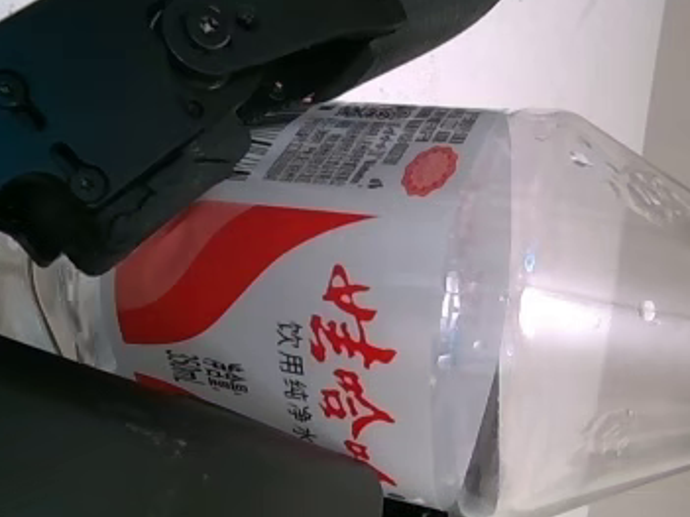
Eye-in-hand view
pixel <99, 146> depth (inches): 3.0
pixel <50, 52>–pixel <480, 93> distance (inches): 13.7
spatial distance pixel <99, 146> to pixel <132, 6> (inches): 0.6
camera depth of pixel <480, 93> (inches): 15.9
sensor-to-pixel <132, 6> distance (inches): 3.1
